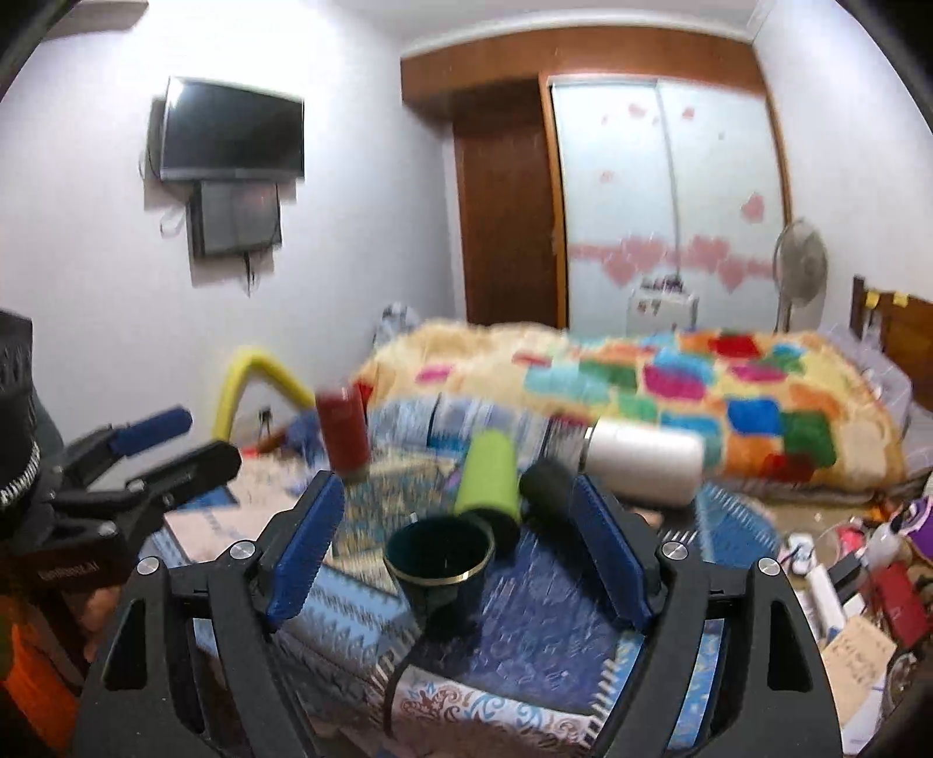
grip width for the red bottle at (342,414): 2.3 inches
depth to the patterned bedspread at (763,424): 21.8 inches
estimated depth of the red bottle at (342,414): 16.7 inches
